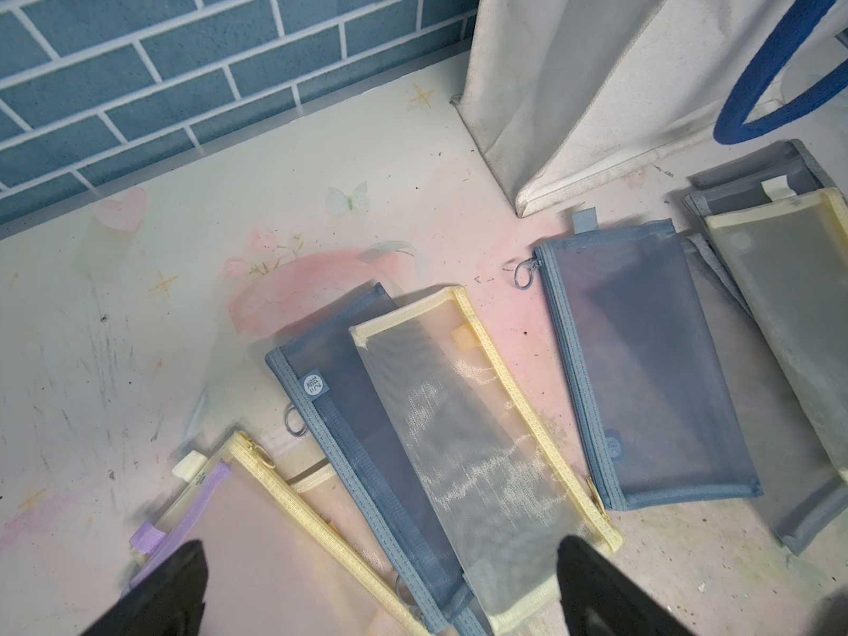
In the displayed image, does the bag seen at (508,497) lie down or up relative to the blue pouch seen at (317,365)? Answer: down
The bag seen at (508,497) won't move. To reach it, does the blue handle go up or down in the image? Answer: down
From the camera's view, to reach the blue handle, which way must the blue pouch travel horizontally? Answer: right
